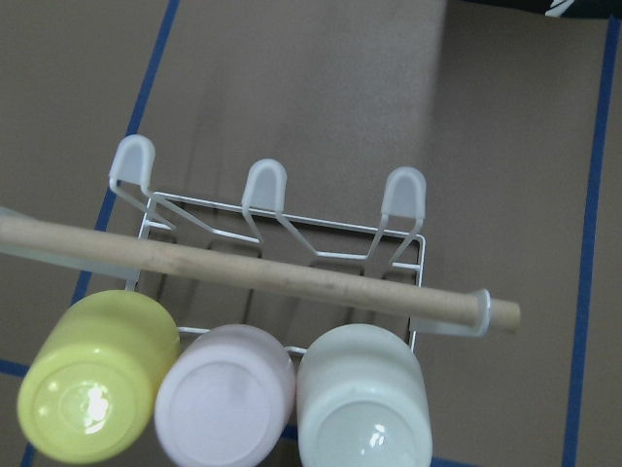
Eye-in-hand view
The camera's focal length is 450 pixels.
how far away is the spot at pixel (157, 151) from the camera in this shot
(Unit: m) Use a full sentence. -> From the lens, the spot at pixel (157, 151) is about 0.393 m away.
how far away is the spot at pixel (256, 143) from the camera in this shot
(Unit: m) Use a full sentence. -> From the lens, the spot at pixel (256, 143) is about 0.392 m away.
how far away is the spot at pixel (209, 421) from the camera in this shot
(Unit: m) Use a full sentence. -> From the lens, the spot at pixel (209, 421) is about 0.193 m away.
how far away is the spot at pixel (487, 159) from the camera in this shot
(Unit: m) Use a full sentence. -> From the lens, the spot at pixel (487, 159) is about 0.384 m away.
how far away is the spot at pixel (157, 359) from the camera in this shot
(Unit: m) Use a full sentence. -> From the lens, the spot at pixel (157, 359) is about 0.224 m away.
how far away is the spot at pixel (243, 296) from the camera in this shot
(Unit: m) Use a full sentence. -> From the lens, the spot at pixel (243, 296) is about 0.364 m away.
